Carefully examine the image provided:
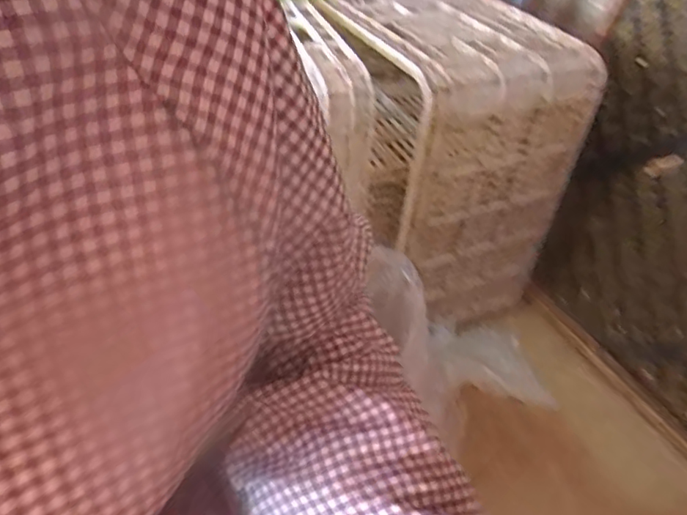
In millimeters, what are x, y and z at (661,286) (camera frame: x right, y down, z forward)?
(514, 46, 892)

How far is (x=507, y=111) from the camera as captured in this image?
695 mm

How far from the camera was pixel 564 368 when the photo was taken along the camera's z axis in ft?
3.113

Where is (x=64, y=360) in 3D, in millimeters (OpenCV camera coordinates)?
(-84, 31, 171)

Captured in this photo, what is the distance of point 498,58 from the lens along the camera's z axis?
68.4 centimetres

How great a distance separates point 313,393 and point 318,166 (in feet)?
0.400

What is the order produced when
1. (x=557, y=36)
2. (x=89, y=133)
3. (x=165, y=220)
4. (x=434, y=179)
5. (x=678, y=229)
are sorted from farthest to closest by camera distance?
(x=678, y=229)
(x=557, y=36)
(x=434, y=179)
(x=165, y=220)
(x=89, y=133)

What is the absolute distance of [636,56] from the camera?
2.975 feet

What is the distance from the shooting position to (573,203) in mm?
1015

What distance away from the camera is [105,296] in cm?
17.3

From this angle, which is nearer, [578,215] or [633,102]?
[633,102]

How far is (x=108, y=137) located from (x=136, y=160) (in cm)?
1.0

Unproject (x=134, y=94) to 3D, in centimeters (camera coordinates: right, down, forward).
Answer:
(-5.9, -4.6, 15.7)

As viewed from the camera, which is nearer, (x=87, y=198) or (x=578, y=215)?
(x=87, y=198)

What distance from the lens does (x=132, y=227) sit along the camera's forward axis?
0.169 metres

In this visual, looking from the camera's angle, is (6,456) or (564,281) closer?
(6,456)

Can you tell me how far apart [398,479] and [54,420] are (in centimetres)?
16.2

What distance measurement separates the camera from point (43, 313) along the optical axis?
0.162 m

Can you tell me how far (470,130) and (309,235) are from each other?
1.618ft

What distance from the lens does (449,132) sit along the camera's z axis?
0.675 m

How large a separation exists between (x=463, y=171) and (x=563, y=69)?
0.702ft

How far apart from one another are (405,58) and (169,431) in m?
0.559

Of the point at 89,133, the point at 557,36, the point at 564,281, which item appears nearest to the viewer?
the point at 89,133
